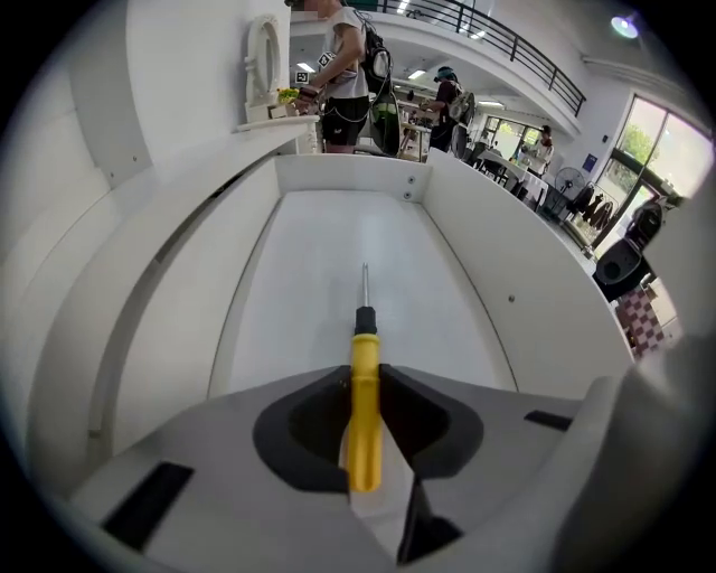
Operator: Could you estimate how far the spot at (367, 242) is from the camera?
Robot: Its depth is about 8.4 inches.
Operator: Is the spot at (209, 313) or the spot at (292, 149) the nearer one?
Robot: The spot at (209, 313) is the nearer one.
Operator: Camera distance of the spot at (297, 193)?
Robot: Its depth is about 11.1 inches.
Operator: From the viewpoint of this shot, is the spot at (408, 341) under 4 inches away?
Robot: no
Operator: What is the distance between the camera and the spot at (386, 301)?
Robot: Somewhere near 6.4 inches.
